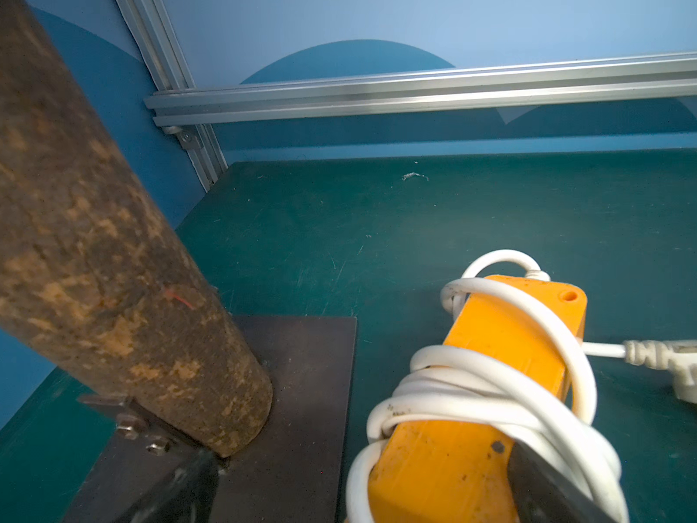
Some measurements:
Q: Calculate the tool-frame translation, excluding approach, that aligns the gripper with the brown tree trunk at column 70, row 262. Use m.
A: left: 0.074 metres and up: 0.059 metres
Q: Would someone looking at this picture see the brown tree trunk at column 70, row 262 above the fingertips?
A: yes
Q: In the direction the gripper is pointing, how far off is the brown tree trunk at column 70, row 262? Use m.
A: about 0.007 metres
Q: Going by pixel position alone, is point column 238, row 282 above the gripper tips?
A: yes
